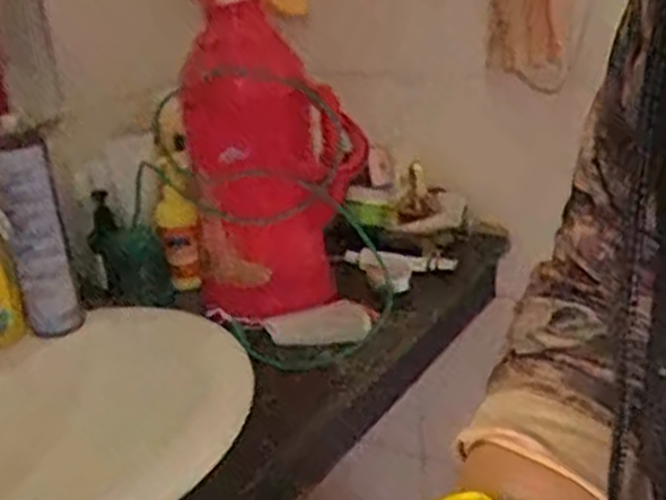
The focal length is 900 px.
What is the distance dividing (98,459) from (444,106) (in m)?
0.63

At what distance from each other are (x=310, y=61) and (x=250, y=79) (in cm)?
10.8

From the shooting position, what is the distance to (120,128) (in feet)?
4.08

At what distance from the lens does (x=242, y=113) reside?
0.99 meters

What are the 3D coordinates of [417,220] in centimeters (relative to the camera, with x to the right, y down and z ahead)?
(11.5, -4.0, 123.5)

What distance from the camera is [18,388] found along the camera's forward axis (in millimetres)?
1019

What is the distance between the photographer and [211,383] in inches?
50.52

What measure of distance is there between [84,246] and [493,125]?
54.8 centimetres

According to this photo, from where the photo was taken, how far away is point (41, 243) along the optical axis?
981 mm

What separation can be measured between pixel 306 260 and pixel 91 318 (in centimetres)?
27.7

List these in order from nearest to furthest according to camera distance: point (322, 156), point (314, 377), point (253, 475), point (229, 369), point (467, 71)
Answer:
point (253, 475), point (314, 377), point (322, 156), point (467, 71), point (229, 369)

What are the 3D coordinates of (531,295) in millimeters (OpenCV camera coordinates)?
(92, 21, 418)

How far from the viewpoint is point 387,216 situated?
1.22m

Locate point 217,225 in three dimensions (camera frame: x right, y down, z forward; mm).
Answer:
(-129, -28, 1001)

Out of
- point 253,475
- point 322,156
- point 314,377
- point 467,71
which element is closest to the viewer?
point 253,475

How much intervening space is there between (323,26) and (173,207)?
0.952 ft

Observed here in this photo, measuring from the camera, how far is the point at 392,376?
994mm

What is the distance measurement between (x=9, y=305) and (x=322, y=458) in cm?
39.7

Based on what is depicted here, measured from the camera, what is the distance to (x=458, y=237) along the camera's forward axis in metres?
1.21

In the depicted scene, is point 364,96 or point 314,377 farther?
point 364,96

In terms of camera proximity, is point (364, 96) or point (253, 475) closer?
point (253, 475)

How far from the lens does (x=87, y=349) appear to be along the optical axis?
1096 millimetres
